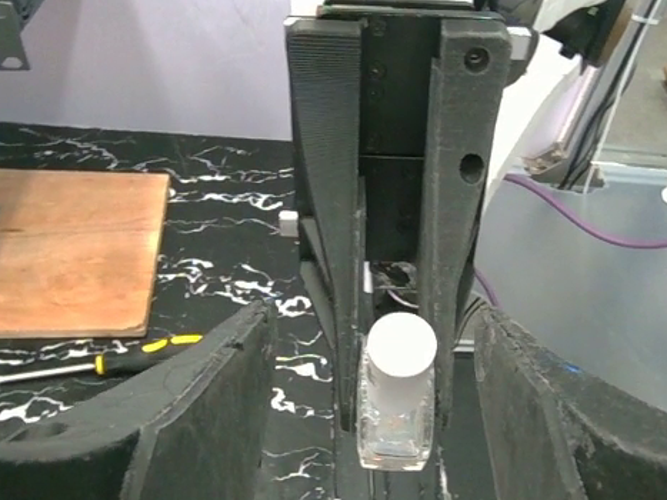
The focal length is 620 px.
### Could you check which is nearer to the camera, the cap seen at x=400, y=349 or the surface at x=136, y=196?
The cap seen at x=400, y=349.

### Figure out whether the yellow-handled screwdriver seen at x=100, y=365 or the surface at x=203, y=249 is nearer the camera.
The yellow-handled screwdriver seen at x=100, y=365.

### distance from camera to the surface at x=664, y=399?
62.7 cm.

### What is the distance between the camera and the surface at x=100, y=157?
78.3 cm.

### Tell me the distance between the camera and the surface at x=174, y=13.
68.7 cm.

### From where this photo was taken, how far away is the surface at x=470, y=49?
18.1 cm.

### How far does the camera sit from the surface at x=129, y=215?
70.8 cm.

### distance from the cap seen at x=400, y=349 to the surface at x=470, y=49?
9.7 cm.

